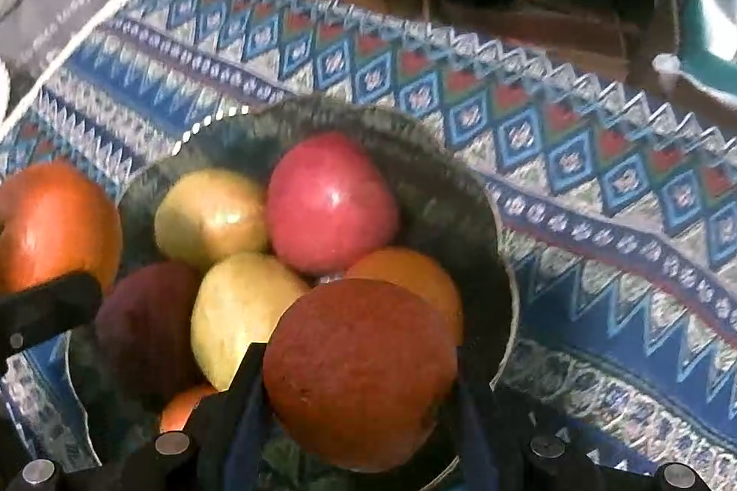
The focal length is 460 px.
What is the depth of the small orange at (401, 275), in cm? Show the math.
True span ~ 4.8 cm
Edges: (367, 254), (461, 311)
Span in pixels = sqrt((461 - 367)**2 + (311 - 254)**2) = 110 px
Depth = focal length * true span / span in pixels = 460 * 4.8 / 110 = 20.1 cm
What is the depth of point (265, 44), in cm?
33.6
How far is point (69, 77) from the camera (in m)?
0.37
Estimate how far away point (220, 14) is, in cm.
36.4
